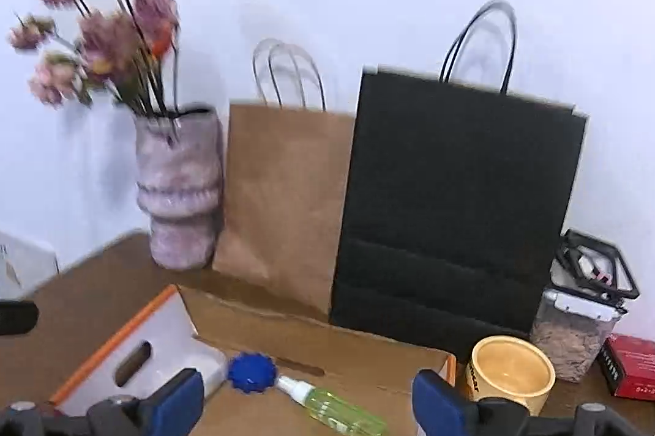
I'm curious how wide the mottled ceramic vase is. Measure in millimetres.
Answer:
125
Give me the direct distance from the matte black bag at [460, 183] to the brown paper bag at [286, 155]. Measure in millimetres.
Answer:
239
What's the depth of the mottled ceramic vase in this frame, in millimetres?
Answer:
618
